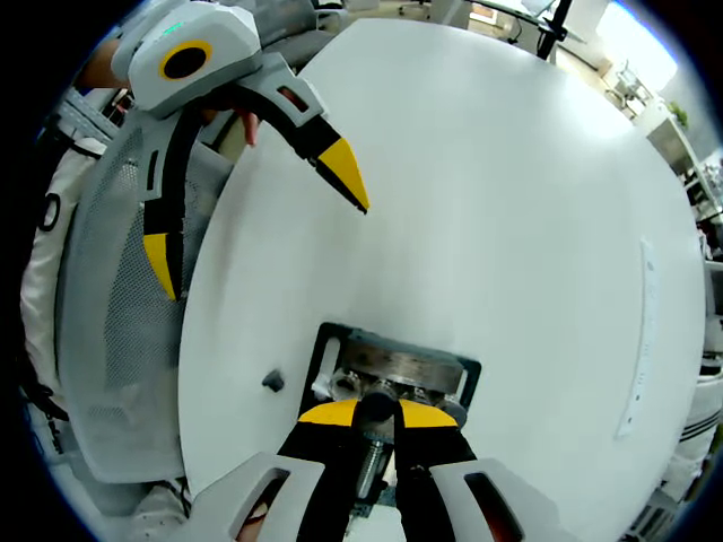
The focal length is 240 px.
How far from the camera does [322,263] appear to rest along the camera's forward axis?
7.98 inches

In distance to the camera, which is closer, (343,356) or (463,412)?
(463,412)

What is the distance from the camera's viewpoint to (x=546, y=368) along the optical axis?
7.04 inches

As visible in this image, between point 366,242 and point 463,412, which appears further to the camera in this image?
point 366,242

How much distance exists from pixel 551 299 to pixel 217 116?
70.50 inches

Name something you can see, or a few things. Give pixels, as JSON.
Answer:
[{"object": "dark rubber stopper", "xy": [375, 408]}]

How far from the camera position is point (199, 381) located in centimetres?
19.4

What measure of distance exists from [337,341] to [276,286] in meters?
0.074

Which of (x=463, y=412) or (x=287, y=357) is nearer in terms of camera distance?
(x=463, y=412)

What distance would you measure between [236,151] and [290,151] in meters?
1.229

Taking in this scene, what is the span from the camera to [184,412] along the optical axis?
19.0 centimetres

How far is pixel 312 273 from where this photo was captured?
0.662ft

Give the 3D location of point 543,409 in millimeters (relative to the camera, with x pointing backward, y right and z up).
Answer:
(-173, 172, -124)

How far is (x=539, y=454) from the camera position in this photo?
0.164m

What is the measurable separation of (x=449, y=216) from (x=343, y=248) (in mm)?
99

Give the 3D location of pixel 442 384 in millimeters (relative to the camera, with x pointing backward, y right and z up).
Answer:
(-143, 45, -64)

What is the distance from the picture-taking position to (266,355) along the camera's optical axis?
0.194 metres

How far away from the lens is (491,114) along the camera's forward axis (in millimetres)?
220
